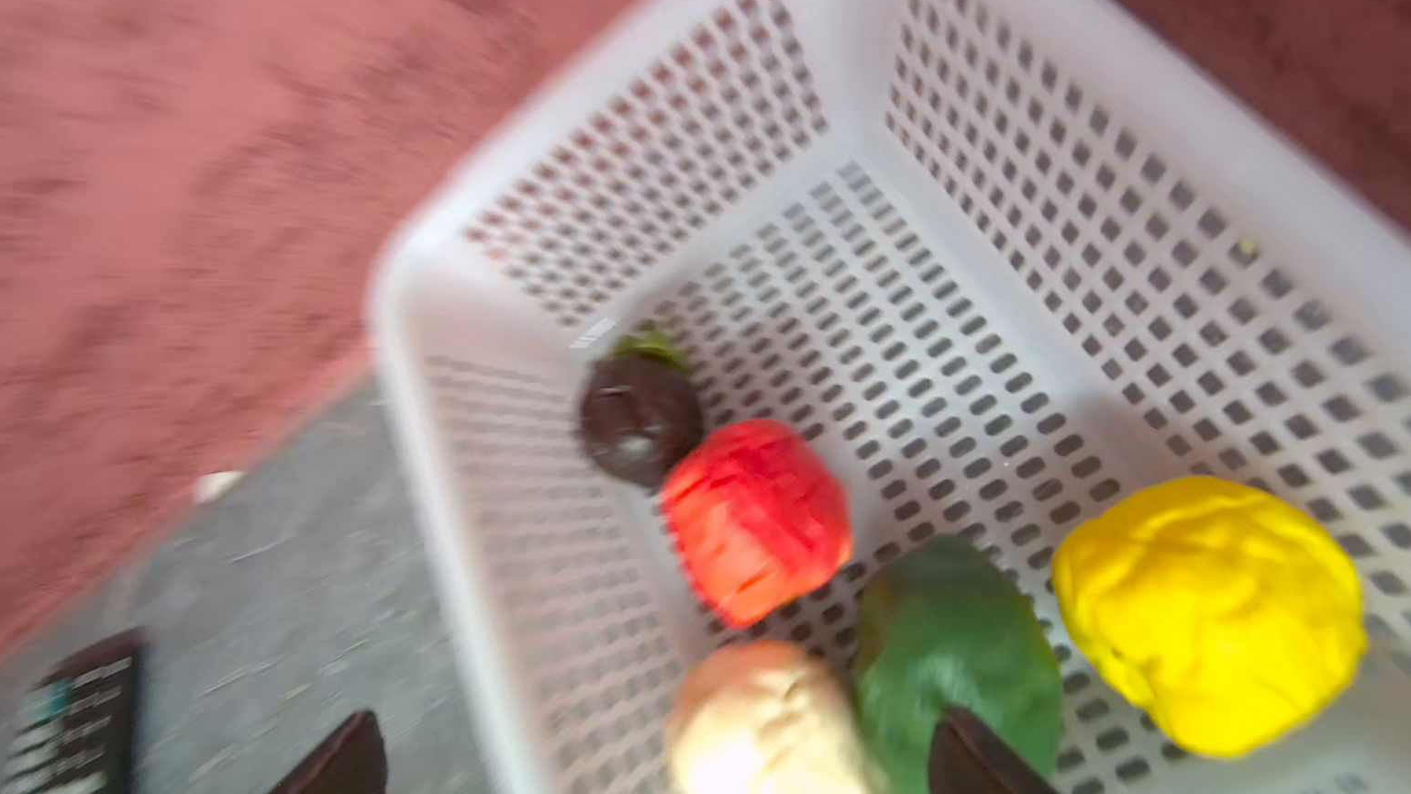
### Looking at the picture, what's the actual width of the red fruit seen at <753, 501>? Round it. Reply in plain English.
It's about 0.06 m across.

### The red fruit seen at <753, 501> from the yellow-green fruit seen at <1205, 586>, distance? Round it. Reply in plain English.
Estimated: 0.12 m.

